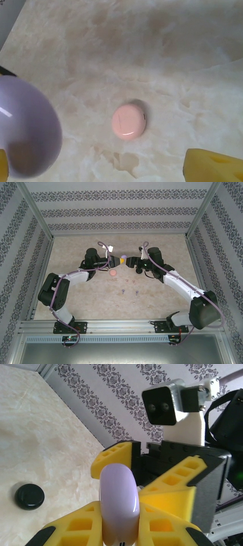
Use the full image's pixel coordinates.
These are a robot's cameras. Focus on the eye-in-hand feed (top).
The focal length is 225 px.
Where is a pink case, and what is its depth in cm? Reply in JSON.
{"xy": [129, 120], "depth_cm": 29.9}
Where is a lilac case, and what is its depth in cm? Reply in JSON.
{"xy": [15, 124], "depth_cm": 8.7}
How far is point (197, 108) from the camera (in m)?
0.27
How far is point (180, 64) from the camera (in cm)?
30.5
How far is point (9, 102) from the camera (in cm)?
8.7
